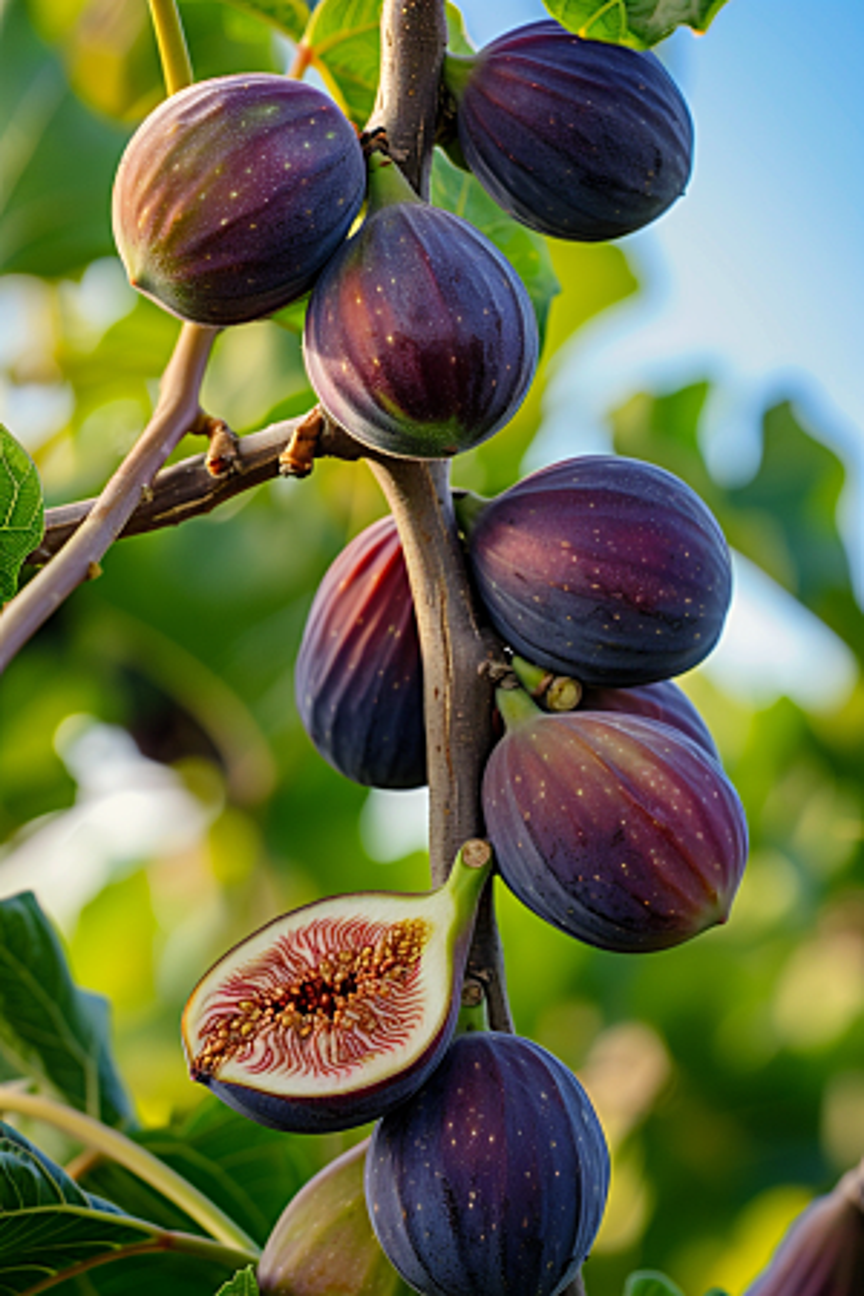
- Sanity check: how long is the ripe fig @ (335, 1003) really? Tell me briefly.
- 6.2 cm, roughly.
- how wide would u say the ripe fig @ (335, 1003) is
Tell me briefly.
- Probably around 3.8 cm.
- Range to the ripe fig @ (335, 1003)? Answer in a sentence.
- The depth is 34.0 cm.
